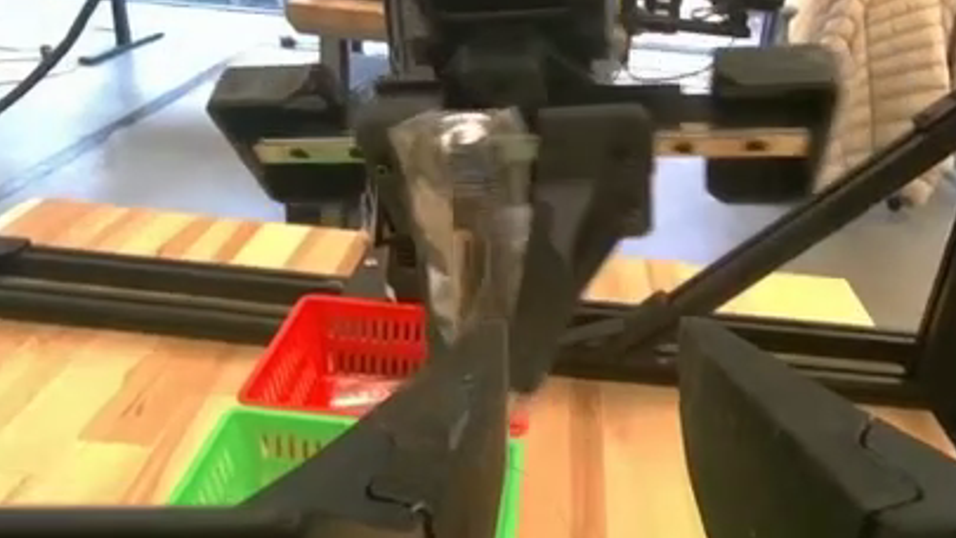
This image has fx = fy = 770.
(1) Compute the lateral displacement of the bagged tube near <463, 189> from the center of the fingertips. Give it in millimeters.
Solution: For the bagged tube near <463, 189>: 27 millimeters to the left.
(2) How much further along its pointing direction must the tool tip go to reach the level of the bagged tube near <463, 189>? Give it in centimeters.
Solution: The bagged tube near <463, 189>: 8.0 centimeters.
